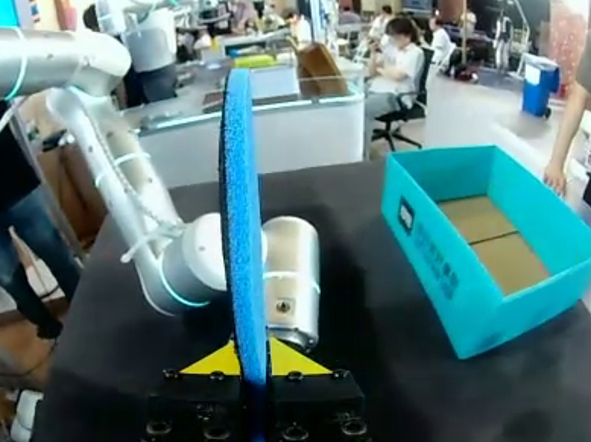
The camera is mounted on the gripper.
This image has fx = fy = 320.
Operator: Check: the spot at pixel column 82, row 178 nearer than 7 feet to camera? Answer in JSON.
Robot: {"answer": true}
Operator: Check: the spot at pixel column 473, row 193 nearer than 4 feet to camera? Answer in JSON.
Robot: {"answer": true}
Operator: Check: the spot at pixel column 421, row 114 nearer than 10 feet to camera? Answer in JSON.
Robot: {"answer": true}
